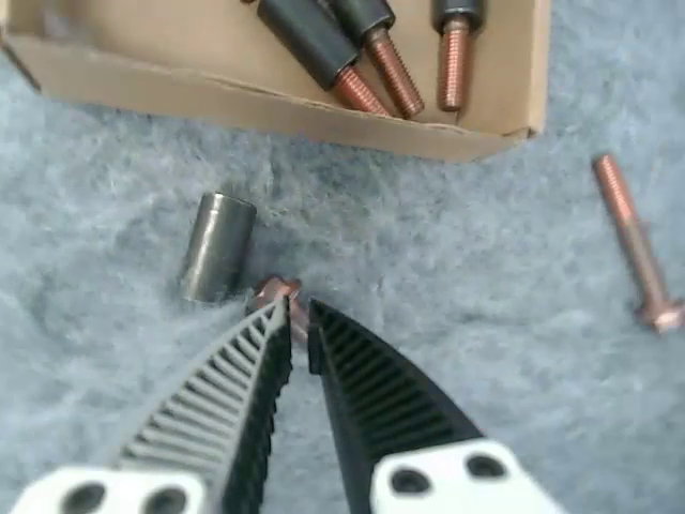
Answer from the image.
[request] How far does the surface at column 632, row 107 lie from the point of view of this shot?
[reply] Approximately 19.3 centimetres
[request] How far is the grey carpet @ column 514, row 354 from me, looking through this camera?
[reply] Approximately 17.4 centimetres
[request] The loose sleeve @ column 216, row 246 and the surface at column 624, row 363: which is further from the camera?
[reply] The surface at column 624, row 363
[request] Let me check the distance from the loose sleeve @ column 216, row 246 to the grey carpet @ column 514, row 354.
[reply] Approximately 11.1 centimetres
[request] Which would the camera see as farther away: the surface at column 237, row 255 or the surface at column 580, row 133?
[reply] The surface at column 580, row 133
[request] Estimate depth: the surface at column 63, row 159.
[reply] Approximately 13.9 centimetres
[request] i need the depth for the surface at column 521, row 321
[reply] Approximately 17.5 centimetres
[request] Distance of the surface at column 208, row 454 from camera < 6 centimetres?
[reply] No
